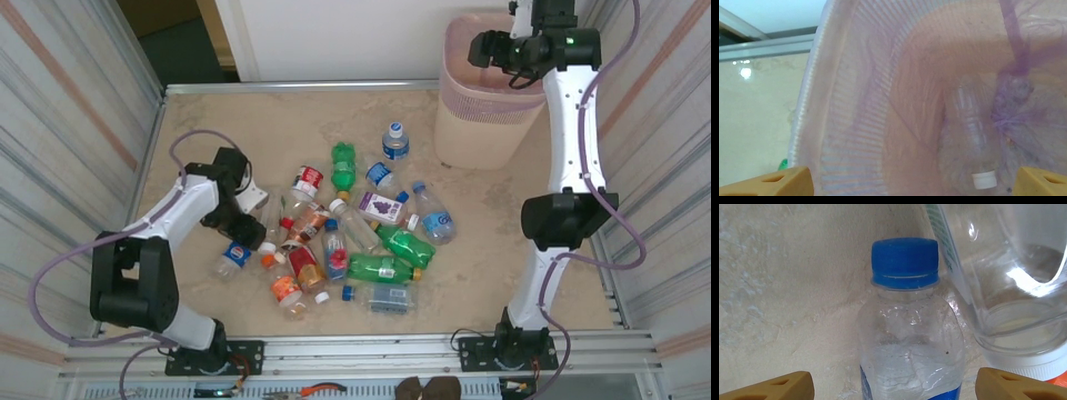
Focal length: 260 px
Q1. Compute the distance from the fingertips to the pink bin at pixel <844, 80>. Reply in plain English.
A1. Distance from the claw tips to the pink bin at pixel <844, 80> is estimated at 10.8 cm.

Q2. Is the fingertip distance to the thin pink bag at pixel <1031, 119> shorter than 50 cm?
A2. yes

